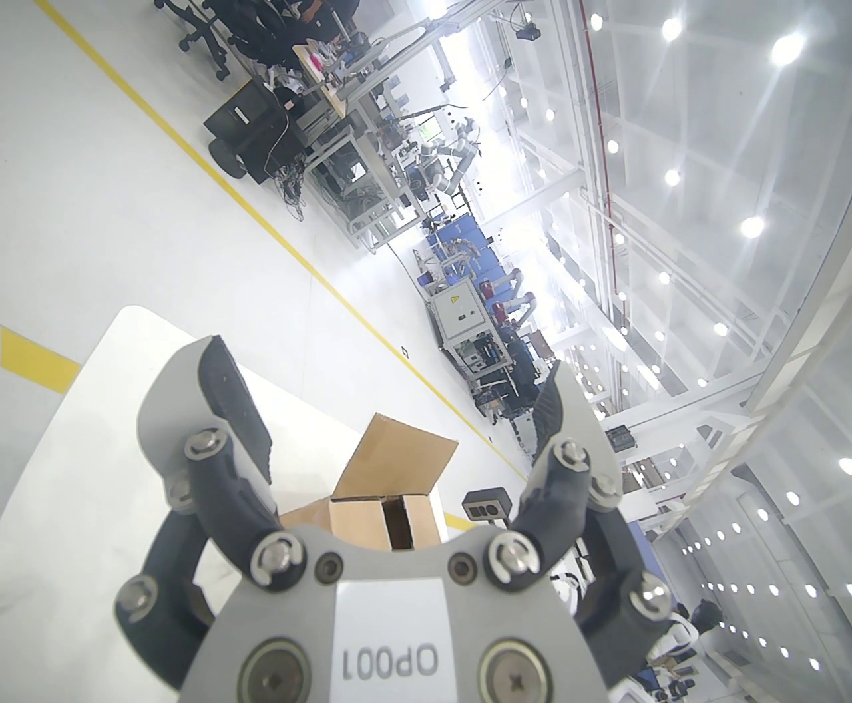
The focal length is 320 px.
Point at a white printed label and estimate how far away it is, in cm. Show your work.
Location: (391, 650)
Endpoints: (333, 640), (451, 640)
Size in the image = 451 - 333 = 118 px
Physical size ≈ 1.9 cm
Distance = focal length · physical size / size in the image = 320 · 1.9 / 118 = 5.2 cm
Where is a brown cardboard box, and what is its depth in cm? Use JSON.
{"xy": [380, 506], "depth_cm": 46.5}
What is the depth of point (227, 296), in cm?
150.7
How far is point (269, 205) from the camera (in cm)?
224.6
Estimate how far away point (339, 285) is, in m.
2.735
